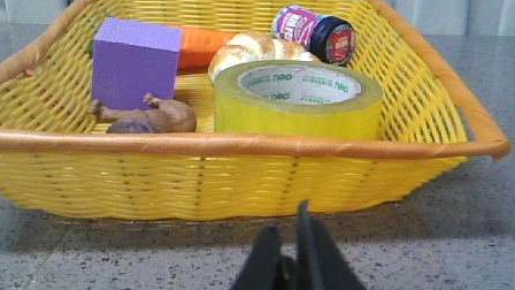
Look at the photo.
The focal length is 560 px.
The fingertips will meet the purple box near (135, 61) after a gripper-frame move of 11.3 centimeters to the left, 4.0 centimeters down and 30.3 centimeters forward.
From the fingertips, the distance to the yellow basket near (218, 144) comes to 15.6 centimeters.
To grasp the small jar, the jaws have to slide right.
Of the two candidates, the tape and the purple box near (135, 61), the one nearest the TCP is the tape.
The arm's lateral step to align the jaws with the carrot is 7.5 centimeters to the left.
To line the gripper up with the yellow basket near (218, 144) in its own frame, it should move 3.4 centimeters to the left and 3.8 centimeters down.
